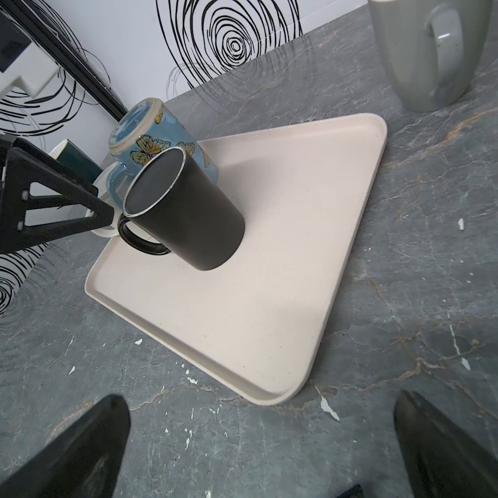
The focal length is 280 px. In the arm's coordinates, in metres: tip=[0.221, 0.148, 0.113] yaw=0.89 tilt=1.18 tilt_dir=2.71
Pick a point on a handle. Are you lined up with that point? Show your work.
Handle: pixel (140, 244)
Where the gripper would land if lowered vertically: (349, 433)
Offset right in the image ~ -0.170 m
Offset up in the image ~ 0.164 m
Image right, in the arm's axes = (cos(yaw), sin(yaw)) = (cos(0.89), sin(0.89)) = (0.629, 0.777)
Image up, in the arm's axes = (-sin(yaw), cos(yaw)) = (-0.777, 0.629)
Move = offset right * image right + offset up * image up = -0.170 * (0.629, 0.777) + 0.164 * (-0.777, 0.629) = (-0.234, -0.029) m
Target = tip + move = (0.221, 0.148) + (-0.234, -0.029) = (-0.013, 0.119) m
Length of the move = sqrt((-0.234)**2 + (-0.029)**2) = 0.236 m
Lined up (within 0.02 m)? 0.236 >= 0.02, so no
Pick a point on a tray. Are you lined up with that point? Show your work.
Tray: pixel (240, 317)
Where the gripper would land if lowered vertically: (349, 433)
Offset right in the image ~ -0.080 m
Offset up in the image ~ 0.088 m
Image right, in the arm's axes = (cos(yaw), sin(yaw)) = (cos(0.89), sin(0.89)) = (0.629, 0.777)
Image up, in the arm's axes = (-sin(yaw), cos(yaw)) = (-0.777, 0.629)
Move = offset right * image right + offset up * image up = -0.080 * (0.629, 0.777) + 0.088 * (-0.777, 0.629) = (-0.119, -0.007) m
Target = tip + move = (0.221, 0.148) + (-0.119, -0.007) = (0.102, 0.141) m
Length of the move = sqrt((-0.119)**2 + (-0.007)**2) = 0.119 m
Lined up (within 0.02 m)? 0.119 >= 0.02, so no
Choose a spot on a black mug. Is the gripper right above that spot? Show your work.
Black mug: pixel (176, 204)
Where the gripper would land if lowered vertically: (349, 433)
Offset right in the image ~ -0.093 m
Offset up in the image ~ 0.158 m
Image right, in the arm's axes = (cos(yaw), sin(yaw)) = (cos(0.89), sin(0.89)) = (0.629, 0.777)
Image up, in the arm's axes = (-sin(yaw), cos(yaw)) = (-0.777, 0.629)
Move = offset right * image right + offset up * image up = -0.093 * (0.629, 0.777) + 0.158 * (-0.777, 0.629) = (-0.181, 0.027) m
Target = tip + move = (0.221, 0.148) + (-0.181, 0.027) = (0.040, 0.175) m
Length of the move = sqrt((-0.181)**2 + 0.027**2) = 0.183 m
Lined up (within 0.02 m)? 0.183 >= 0.02, so no
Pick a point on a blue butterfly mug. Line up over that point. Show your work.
Blue butterfly mug: pixel (149, 130)
Where the gripper would land if lowered vertically: (349, 433)
Offset right in the image ~ -0.135 m
Offset up in the image ~ 0.265 m
Image right, in the arm's axes = (cos(yaw), sin(yaw)) = (cos(0.89), sin(0.89)) = (0.629, 0.777)
Image up, in the arm's axes = (-sin(yaw), cos(yaw)) = (-0.777, 0.629)
Move = offset right * image right + offset up * image up = -0.135 * (0.629, 0.777) + 0.265 * (-0.777, 0.629) = (-0.291, 0.062) m
Target = tip + move = (0.221, 0.148) + (-0.291, 0.062) = (-0.070, 0.210) m
Length of the move = sqrt((-0.291)**2 + 0.062**2) = 0.298 m
Lined up already (within 0.02 m)? 0.298 >= 0.02, so no
